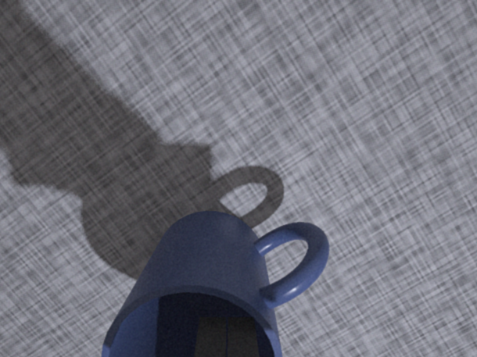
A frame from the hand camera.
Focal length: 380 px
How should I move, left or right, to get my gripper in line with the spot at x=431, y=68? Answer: I'd say right.
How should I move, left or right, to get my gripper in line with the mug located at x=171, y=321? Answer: I'd say left.
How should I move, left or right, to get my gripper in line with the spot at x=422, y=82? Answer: I'd say right.
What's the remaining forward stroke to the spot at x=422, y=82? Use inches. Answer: Around 3 in to go.
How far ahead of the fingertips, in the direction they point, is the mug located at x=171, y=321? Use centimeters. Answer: Close to 6 cm.
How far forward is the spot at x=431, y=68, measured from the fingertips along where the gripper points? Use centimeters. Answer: 9 cm.
